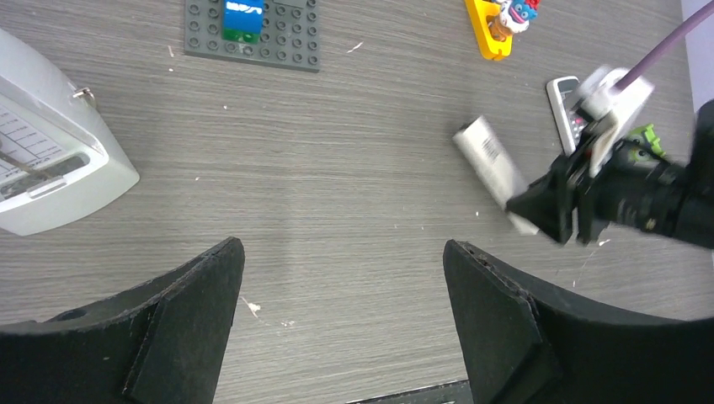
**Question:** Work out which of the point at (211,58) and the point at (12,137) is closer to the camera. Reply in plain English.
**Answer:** Going with the point at (12,137).

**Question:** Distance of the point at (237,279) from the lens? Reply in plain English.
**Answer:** Roughly 13.9cm from the viewpoint.

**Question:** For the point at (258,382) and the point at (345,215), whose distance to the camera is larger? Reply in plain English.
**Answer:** The farther one is the point at (345,215).

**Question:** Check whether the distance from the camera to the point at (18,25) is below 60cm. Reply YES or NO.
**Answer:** YES

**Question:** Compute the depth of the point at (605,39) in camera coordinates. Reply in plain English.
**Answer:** 58.3cm, roughly.

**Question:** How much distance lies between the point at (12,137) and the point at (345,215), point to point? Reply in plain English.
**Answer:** They're about 25.8cm apart.

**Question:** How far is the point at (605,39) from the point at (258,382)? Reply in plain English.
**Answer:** The distance is about 70.1cm.

